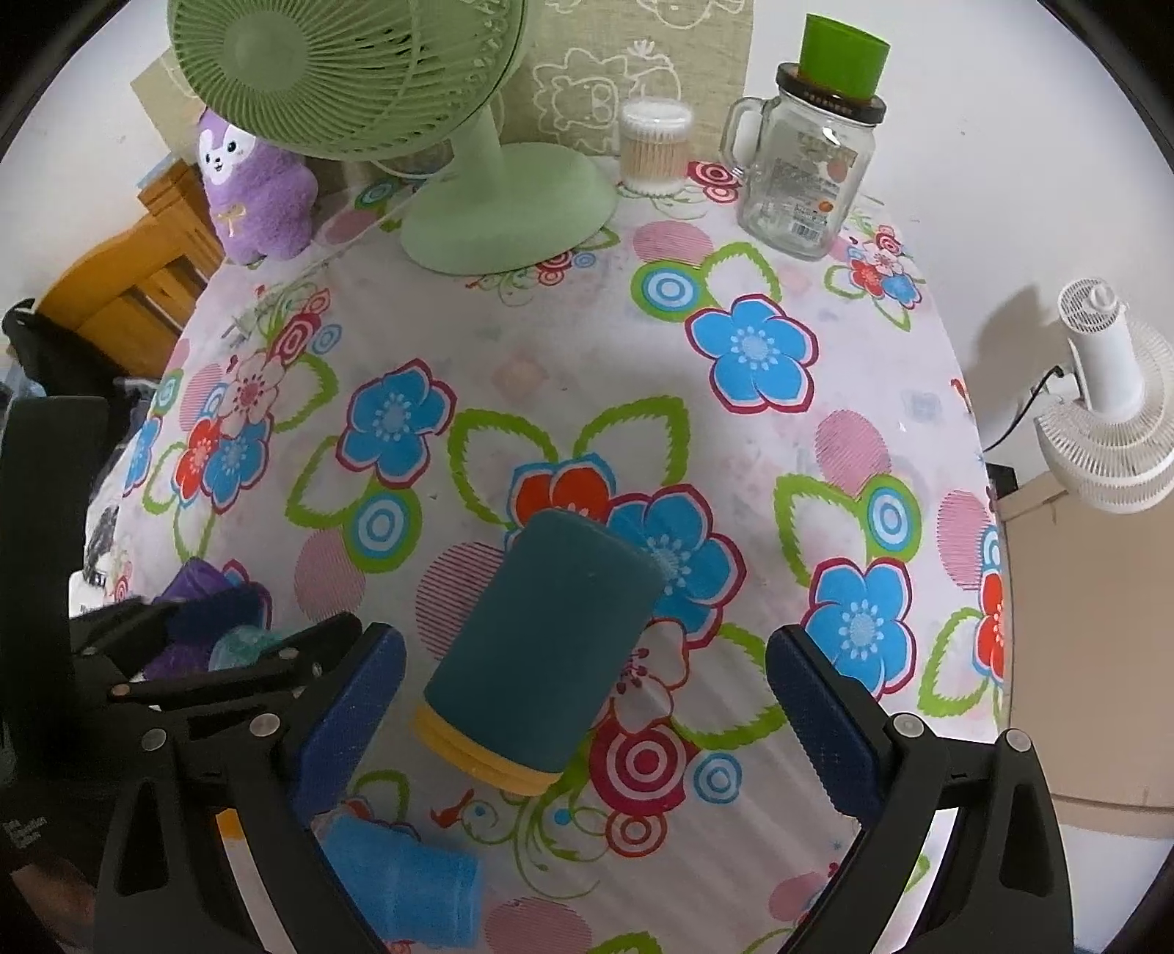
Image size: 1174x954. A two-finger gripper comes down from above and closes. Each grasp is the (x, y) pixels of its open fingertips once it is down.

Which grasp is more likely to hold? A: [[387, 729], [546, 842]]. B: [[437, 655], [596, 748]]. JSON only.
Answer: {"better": "B", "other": "misses"}

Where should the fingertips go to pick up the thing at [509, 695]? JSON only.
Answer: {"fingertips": [[462, 598], [636, 699]]}

